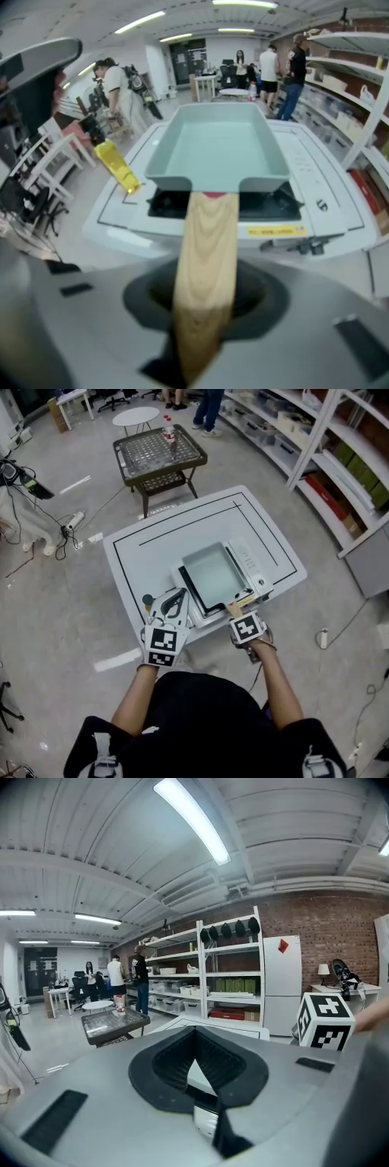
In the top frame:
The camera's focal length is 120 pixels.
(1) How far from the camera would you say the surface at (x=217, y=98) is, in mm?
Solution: The surface at (x=217, y=98) sits about 1073 mm away.
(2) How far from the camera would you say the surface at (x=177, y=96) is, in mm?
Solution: The surface at (x=177, y=96) sits about 4241 mm away.
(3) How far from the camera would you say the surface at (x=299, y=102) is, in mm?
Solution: The surface at (x=299, y=102) sits about 1623 mm away.
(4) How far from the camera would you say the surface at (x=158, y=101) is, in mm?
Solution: The surface at (x=158, y=101) sits about 4470 mm away.
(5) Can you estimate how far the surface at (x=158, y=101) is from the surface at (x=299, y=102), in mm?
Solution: About 5195 mm, straight-line.
